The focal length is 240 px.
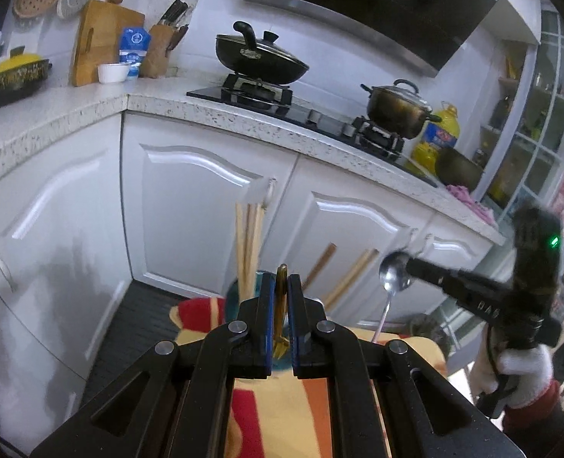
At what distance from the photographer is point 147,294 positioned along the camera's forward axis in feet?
2.65

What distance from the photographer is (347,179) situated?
543mm

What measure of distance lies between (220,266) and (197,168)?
328mm

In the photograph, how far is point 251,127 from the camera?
0.45 meters

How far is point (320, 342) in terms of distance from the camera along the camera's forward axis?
0.08 metres

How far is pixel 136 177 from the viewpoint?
53.7 centimetres

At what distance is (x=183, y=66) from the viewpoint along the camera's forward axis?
0.80 metres

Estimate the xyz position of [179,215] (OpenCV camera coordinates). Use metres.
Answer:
(-0.285, -0.037, 0.611)

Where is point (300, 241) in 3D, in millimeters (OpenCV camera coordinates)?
(51, 36, 661)

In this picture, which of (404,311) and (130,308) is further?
(404,311)

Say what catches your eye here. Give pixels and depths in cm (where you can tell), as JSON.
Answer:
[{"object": "speckled countertop", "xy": [244, 114], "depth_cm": 44.5}, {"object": "black wok", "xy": [259, 58], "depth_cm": 50.6}, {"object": "gold fork", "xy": [281, 308]}, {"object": "pot", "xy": [396, 104], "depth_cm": 61.1}, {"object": "spoon", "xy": [393, 272], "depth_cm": 21.0}]

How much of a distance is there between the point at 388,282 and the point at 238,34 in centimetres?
105.9

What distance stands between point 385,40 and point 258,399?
117.0cm

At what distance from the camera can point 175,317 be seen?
0.39 meters

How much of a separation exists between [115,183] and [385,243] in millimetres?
798

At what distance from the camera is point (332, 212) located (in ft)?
1.97

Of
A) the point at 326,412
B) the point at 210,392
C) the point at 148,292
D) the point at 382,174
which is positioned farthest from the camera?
the point at 148,292
